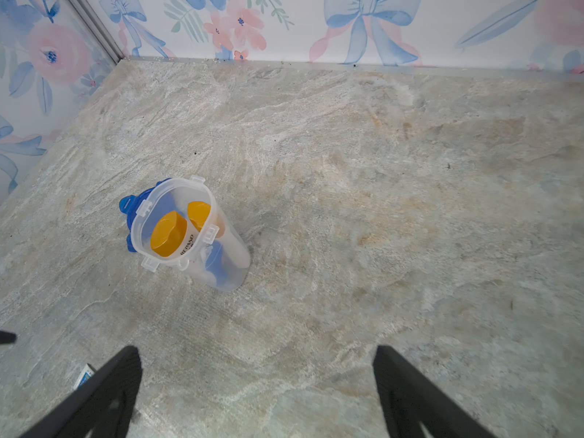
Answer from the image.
- farther from lens, the surface at (399, 91) or the yellow-capped bottle seen at (169, 234): The surface at (399, 91).
- camera-to-blue-white toothbrush seen at (216, 261) distance: 234mm.
- the surface at (241, 108) depth estimate: 469mm.
- depth of the surface at (407, 197): 346mm.
- depth at the slim yellow-capped tube seen at (198, 214): 232mm.
- the surface at (128, 102) camera range: 537mm.
- the surface at (542, 392) camera distance: 250mm.
